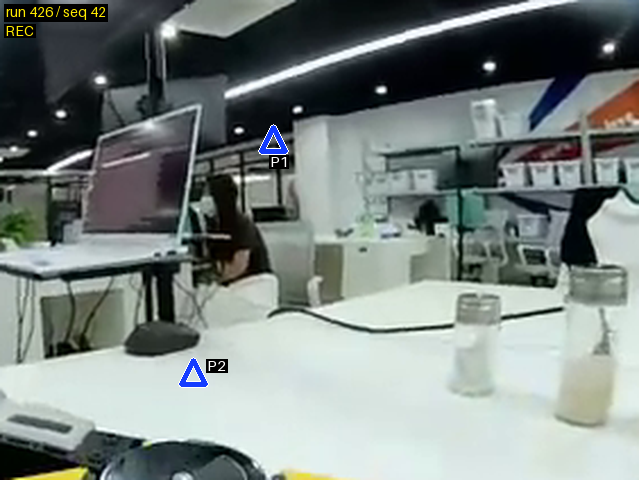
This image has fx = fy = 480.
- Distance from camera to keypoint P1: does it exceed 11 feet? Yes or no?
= Yes
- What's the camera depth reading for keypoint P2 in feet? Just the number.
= 1.6
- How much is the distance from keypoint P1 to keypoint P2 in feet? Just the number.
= 19.3
